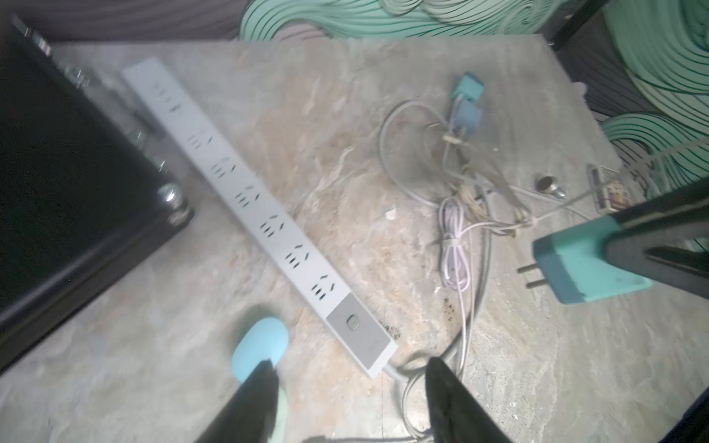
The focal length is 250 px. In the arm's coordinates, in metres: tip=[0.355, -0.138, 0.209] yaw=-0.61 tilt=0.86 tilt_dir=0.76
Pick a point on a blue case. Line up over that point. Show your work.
Blue case: pixel (261, 345)
Where the gripper would land: (309, 341)
Gap right in the picture ≈ -0.049 m
Gap up in the picture ≈ -0.001 m
Picture right, in the arm's axes = (cos(yaw), sin(yaw)) = (cos(-0.61), sin(-0.61)) = (0.820, -0.573)
Picture up, in the arm's axes = (-sin(yaw), cos(yaw)) = (0.573, 0.820)
Move = gap right * picture right + gap up * picture up = -0.049 * (0.820, -0.573) + (-0.001) * (0.573, 0.820) = (-0.041, 0.027) m
Target = tip + move = (0.355, -0.138) + (-0.041, 0.027) = (0.314, -0.111) m
Distance to move = sqrt((-0.041)^2 + 0.027^2) = 0.049 m
Lined up to begin with (within 0.02 m)? 0.049 >= 0.02, so no
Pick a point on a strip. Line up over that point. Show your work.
Strip: pixel (250, 199)
Where the gripper would land: (309, 341)
Gap right in the picture ≈ -0.078 m
Gap up in the picture ≈ 0.144 m
Picture right, in the arm's axes = (cos(yaw), sin(yaw)) = (cos(-0.61), sin(-0.61)) = (0.820, -0.573)
Picture up, in the arm's axes = (-sin(yaw), cos(yaw)) = (0.573, 0.820)
Move = gap right * picture right + gap up * picture up = -0.078 * (0.820, -0.573) + 0.144 * (0.573, 0.820) = (0.019, 0.163) m
Target = tip + move = (0.355, -0.138) + (0.019, 0.163) = (0.374, 0.025) m
Distance to move = sqrt(0.019^2 + 0.163^2) = 0.164 m
Lined up to begin with (within 0.02 m)? 0.164 >= 0.02, so no
